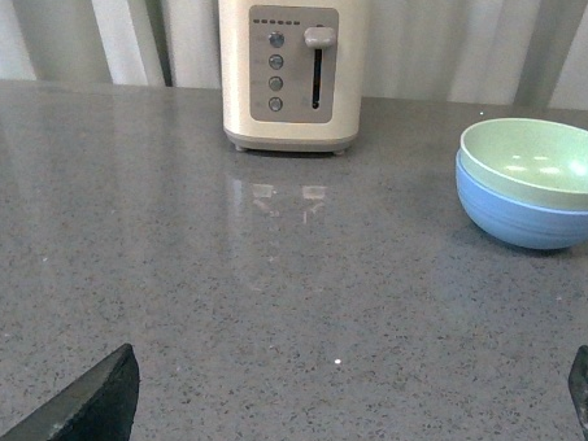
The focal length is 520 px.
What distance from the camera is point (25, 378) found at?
28.3 centimetres

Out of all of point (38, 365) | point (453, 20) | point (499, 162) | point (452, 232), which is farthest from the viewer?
point (453, 20)

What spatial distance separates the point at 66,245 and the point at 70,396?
35.4cm

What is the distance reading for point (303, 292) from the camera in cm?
36.1

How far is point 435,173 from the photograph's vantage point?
0.552m

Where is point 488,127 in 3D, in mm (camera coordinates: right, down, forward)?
(172, -81, 459)

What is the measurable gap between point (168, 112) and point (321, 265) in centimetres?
40.3

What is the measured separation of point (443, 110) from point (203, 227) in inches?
18.08

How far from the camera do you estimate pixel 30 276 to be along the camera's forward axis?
0.367 metres

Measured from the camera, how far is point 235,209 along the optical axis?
46.7cm

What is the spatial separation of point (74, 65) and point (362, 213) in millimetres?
597

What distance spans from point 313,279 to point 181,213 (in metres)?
0.149

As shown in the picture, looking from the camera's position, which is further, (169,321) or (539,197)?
(539,197)

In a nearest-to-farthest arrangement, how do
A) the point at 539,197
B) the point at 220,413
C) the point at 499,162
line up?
the point at 220,413
the point at 539,197
the point at 499,162

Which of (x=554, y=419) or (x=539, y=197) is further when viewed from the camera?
(x=539, y=197)

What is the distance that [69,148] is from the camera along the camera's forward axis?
582 millimetres

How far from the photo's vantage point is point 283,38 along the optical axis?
502 millimetres

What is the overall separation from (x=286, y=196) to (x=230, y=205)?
0.180 ft

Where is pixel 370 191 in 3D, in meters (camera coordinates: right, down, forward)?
(0.075, -0.028, 0.507)

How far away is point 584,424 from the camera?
0.093m

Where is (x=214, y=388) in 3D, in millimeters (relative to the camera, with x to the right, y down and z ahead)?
(-44, 93, 281)

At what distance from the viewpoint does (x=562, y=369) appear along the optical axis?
302 mm

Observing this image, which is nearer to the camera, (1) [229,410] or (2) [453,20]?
(1) [229,410]
